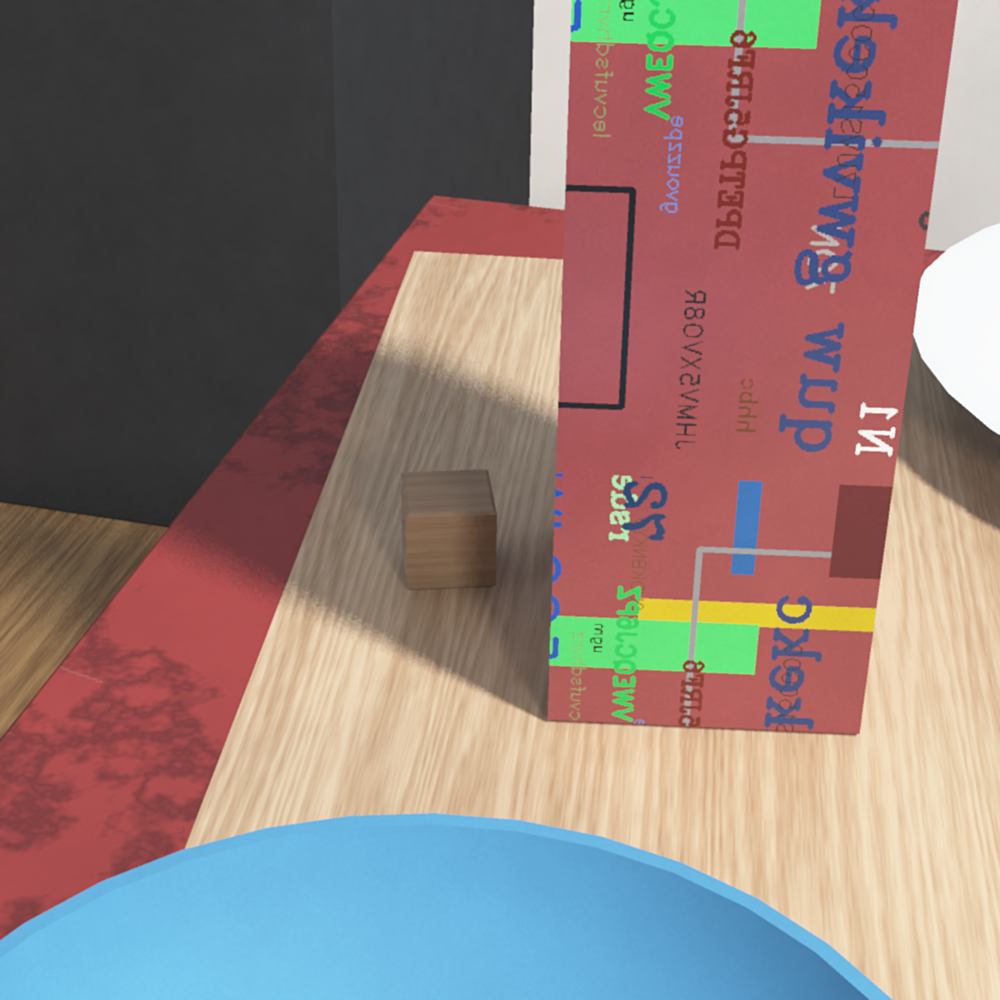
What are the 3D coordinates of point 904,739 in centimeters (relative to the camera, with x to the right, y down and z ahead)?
(8.6, 5.1, 41.0)

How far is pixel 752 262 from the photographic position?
1.172ft

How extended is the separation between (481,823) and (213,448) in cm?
139.8

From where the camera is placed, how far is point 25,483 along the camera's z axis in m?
1.77

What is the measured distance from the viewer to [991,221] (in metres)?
0.84

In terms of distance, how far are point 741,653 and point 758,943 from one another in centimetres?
10.2

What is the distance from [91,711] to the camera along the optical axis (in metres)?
0.41

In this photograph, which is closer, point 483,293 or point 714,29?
point 714,29

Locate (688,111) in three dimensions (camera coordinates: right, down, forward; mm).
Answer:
(34, -69, 343)

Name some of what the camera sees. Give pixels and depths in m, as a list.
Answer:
- cube [448,529]: 0.449 m

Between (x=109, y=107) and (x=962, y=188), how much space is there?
2.979 ft

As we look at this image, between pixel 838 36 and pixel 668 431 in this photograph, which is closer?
pixel 838 36

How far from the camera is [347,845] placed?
32.4 centimetres

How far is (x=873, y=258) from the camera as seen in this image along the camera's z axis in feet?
1.17

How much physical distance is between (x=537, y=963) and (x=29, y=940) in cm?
8.3

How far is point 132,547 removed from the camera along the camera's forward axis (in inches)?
67.97

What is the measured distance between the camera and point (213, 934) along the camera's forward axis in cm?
31.8

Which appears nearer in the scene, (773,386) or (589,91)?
(589,91)
